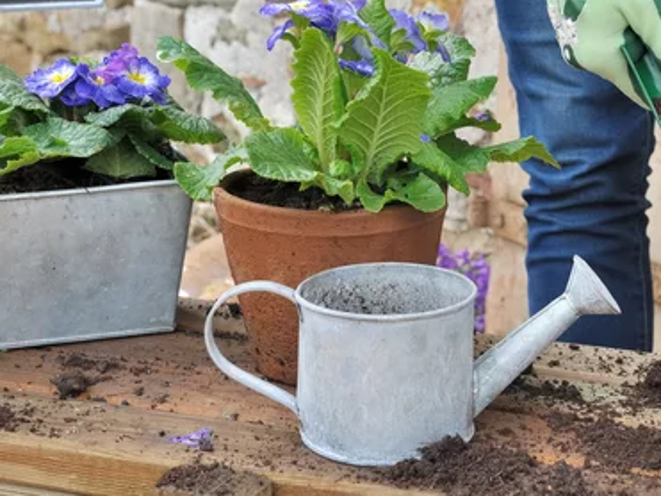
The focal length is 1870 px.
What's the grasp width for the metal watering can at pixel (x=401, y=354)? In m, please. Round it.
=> It measures about 0.11 m.
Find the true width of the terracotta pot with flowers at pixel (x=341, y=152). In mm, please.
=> My estimate is 224 mm.
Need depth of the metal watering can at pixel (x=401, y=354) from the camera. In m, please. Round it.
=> 1.07 m from the camera.
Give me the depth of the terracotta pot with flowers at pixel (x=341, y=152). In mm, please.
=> I'd say 1200 mm.
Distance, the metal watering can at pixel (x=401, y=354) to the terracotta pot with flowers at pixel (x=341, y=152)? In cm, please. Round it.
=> Around 18 cm, point to point.
